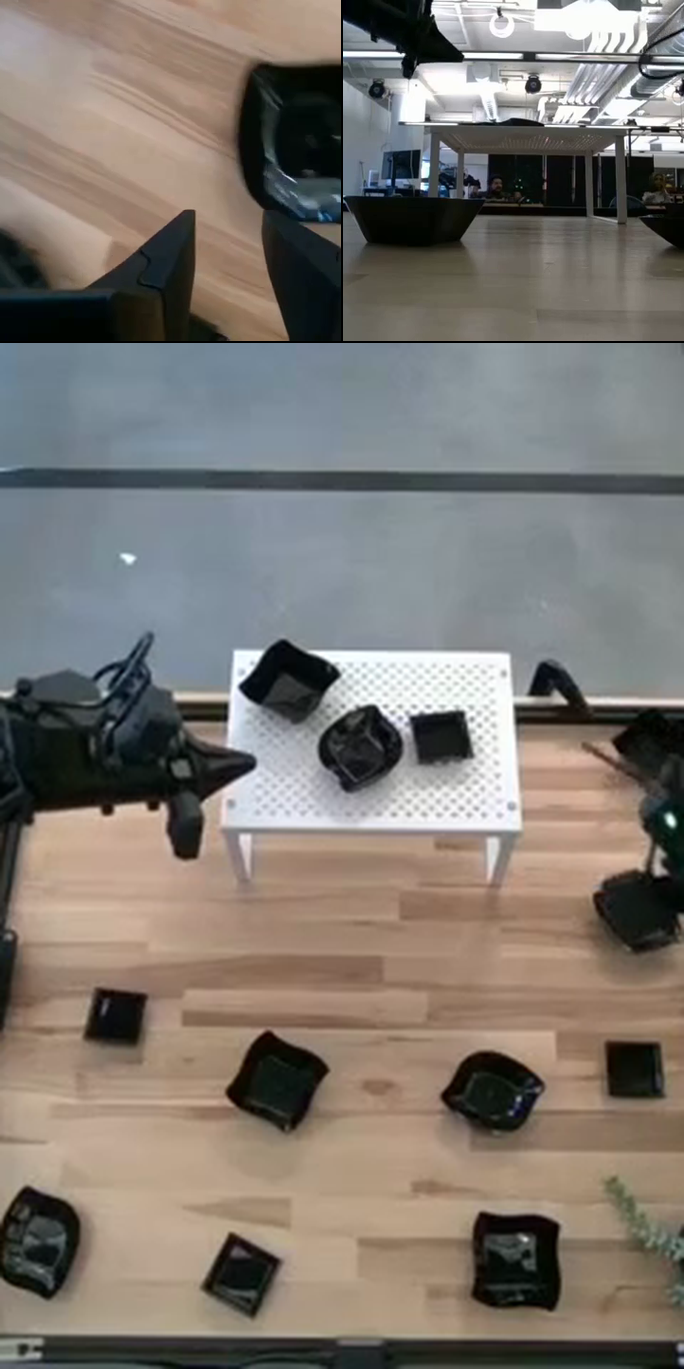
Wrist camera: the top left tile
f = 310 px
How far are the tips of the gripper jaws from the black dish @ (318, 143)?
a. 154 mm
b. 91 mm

b.

